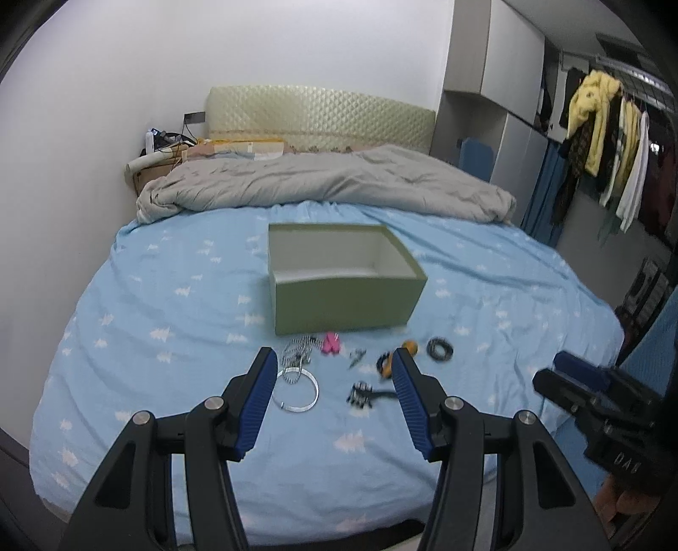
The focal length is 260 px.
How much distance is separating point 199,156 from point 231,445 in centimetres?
163.7

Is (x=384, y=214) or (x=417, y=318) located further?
(x=384, y=214)

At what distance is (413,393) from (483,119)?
2484 millimetres

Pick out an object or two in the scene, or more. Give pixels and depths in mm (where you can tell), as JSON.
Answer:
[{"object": "silver bangle", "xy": [299, 390]}, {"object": "dark beaded bracelet", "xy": [439, 348]}, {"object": "beaded chain", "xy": [298, 351]}, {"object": "blue star-print bedsheet", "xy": [170, 306], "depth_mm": 416}, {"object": "little silver clip", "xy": [357, 357], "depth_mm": 389}, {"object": "pale green box", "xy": [345, 292], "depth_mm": 382}]

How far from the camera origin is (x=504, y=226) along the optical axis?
105.2cm

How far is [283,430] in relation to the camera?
0.926ft

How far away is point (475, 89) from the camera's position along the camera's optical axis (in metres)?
1.28

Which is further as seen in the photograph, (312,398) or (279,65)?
(279,65)

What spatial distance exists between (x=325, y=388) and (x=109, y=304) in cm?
45.6

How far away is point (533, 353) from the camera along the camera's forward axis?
417 millimetres

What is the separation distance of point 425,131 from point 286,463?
2.30m

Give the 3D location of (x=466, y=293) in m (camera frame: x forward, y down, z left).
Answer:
(0.571, 0.019, -0.318)

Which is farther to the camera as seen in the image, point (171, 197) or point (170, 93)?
point (170, 93)

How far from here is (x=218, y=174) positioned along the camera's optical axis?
88.4cm

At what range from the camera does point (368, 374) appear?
36.7 centimetres

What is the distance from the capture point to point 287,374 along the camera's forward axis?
352 millimetres

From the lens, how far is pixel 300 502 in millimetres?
213

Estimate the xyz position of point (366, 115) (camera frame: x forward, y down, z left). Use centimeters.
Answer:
(165.6, -127.9, -24.9)
